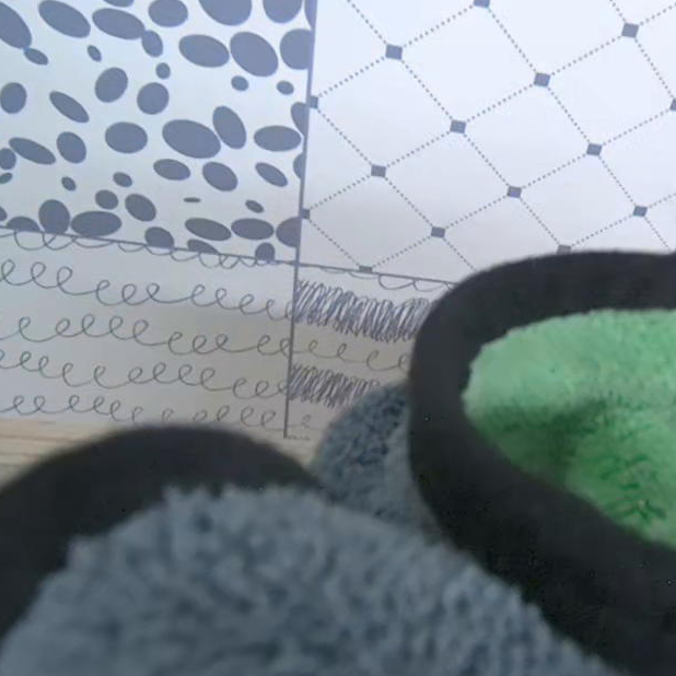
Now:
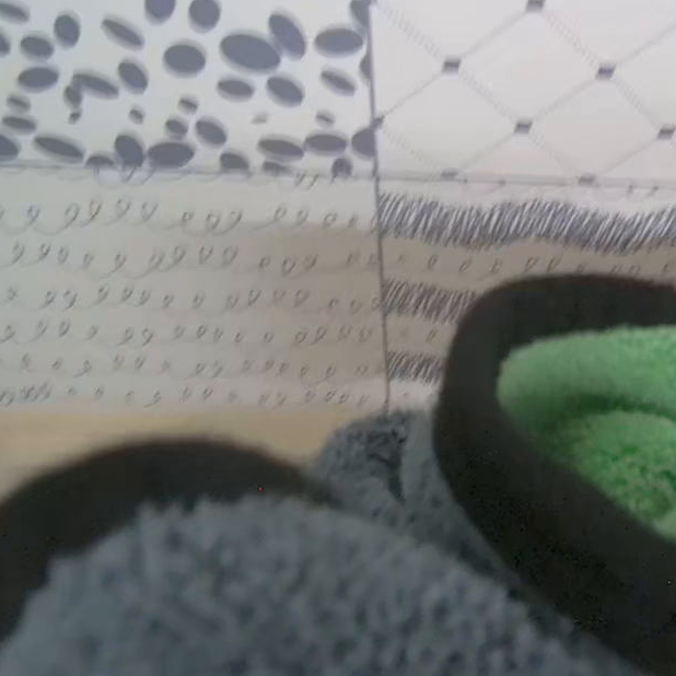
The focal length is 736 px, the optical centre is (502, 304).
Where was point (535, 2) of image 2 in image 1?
[458, 126]
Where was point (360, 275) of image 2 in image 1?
[269, 357]
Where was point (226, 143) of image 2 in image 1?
[155, 219]
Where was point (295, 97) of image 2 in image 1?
[229, 184]
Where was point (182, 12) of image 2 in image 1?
[131, 95]
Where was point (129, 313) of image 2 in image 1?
[22, 378]
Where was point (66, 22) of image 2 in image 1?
[13, 90]
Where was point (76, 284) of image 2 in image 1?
out of view
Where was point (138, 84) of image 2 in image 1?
[75, 155]
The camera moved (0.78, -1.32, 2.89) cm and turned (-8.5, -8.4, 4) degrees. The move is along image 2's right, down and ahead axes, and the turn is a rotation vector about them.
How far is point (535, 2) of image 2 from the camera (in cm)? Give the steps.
In image 1: (458, 126)
Lens distortion: small, but non-square pixels can throw off triangulation
Depth ≈ 30.7 cm
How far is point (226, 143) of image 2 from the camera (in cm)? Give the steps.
In image 1: (155, 219)
Lens distortion: small, but non-square pixels can throw off triangulation
Depth ≈ 34.8 cm
